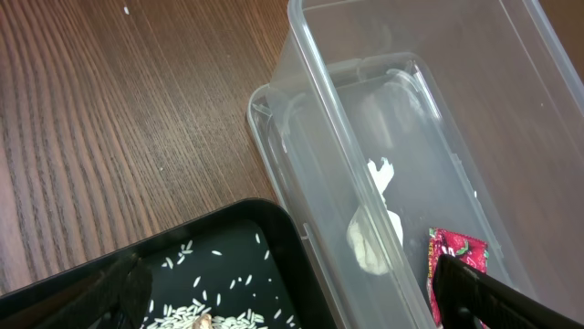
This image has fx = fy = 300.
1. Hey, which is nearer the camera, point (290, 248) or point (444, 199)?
point (290, 248)
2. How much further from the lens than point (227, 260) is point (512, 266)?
approximately 0.069 meters
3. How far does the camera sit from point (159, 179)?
approximately 0.198 meters
